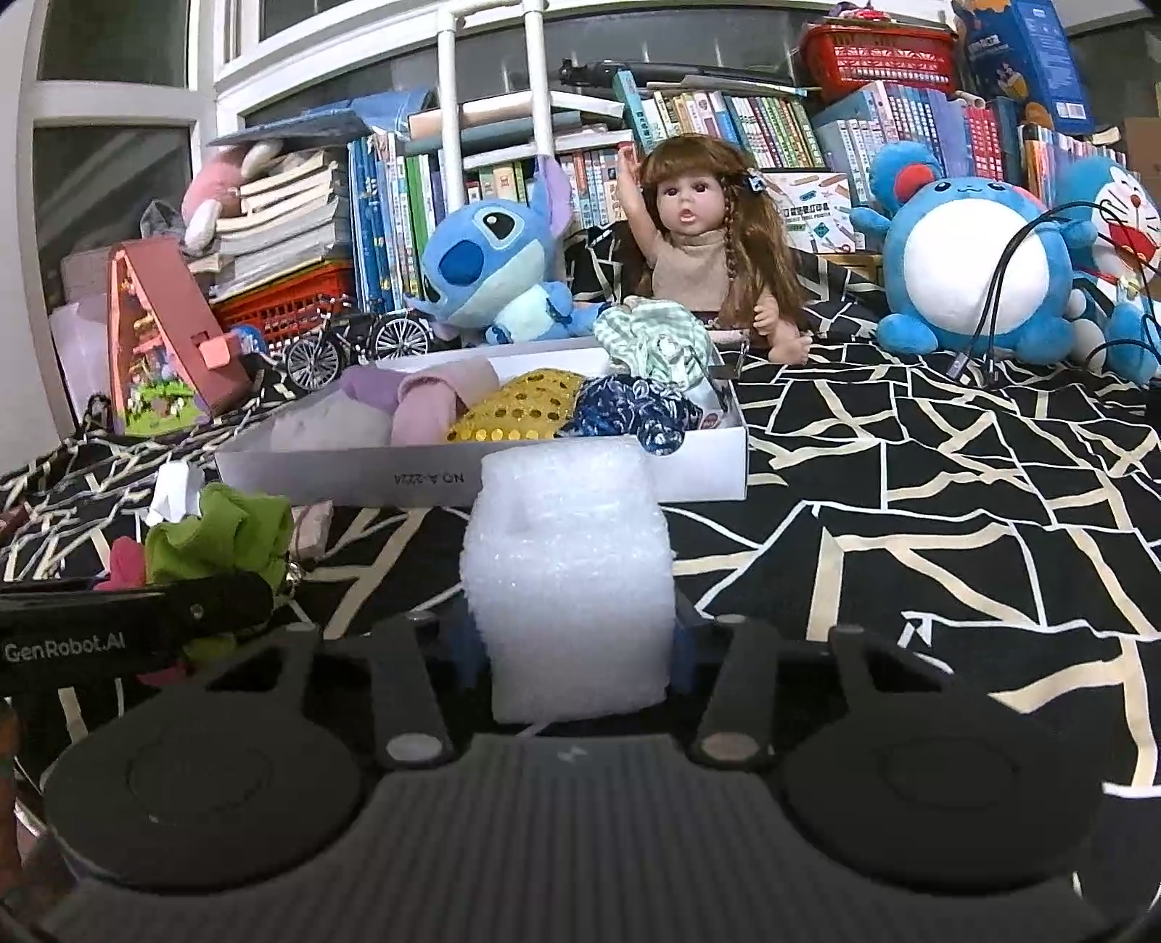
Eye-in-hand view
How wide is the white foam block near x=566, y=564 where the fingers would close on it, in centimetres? Roughly 4.7 centimetres.
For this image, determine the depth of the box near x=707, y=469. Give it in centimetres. Roughly 23.5 centimetres.
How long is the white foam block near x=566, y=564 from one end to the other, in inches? Roughly 2.9 inches.
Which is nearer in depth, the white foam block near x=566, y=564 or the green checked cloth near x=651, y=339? The white foam block.
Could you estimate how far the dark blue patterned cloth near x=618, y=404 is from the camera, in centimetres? Roughly 26.5 centimetres.
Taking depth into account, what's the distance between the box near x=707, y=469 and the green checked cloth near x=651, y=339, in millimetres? Roughly 124 millimetres.
